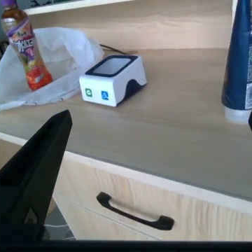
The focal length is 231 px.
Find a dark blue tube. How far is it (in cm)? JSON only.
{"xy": [243, 59], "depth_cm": 27.6}
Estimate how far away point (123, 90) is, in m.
0.452
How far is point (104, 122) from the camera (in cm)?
41.8
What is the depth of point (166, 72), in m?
0.562
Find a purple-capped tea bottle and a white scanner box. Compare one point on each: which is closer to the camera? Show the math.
Purple-capped tea bottle: at (26, 42), depth ≈ 54.9 cm
White scanner box: at (113, 79), depth ≈ 42.3 cm
Compare the depths: 42.3 < 54.9
Closer: white scanner box
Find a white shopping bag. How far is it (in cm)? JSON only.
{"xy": [62, 48], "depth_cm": 68.9}
